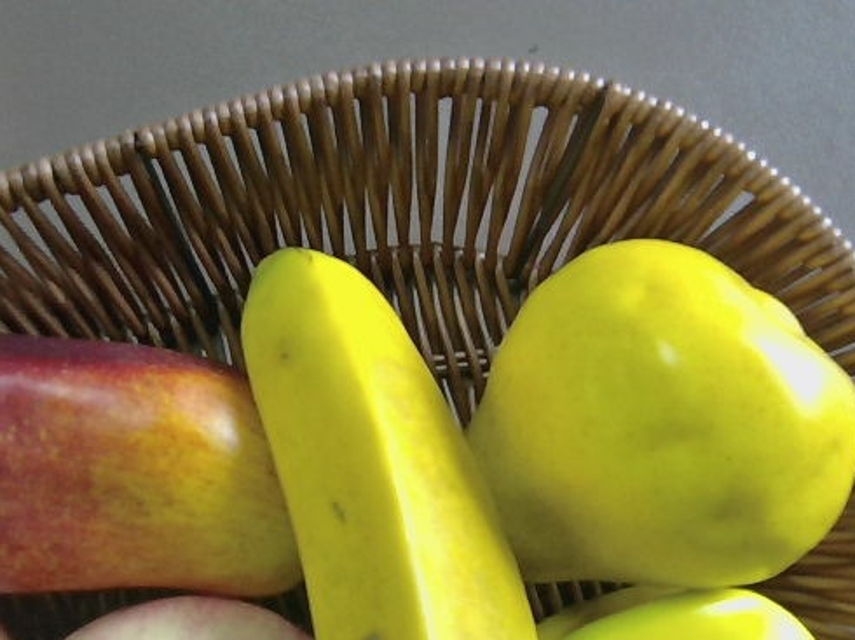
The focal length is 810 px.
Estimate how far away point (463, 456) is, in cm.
14.9
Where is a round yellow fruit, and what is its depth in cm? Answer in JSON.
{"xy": [669, 436], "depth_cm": 15.1}
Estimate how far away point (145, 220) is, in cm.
19.8
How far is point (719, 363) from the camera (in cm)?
15.0
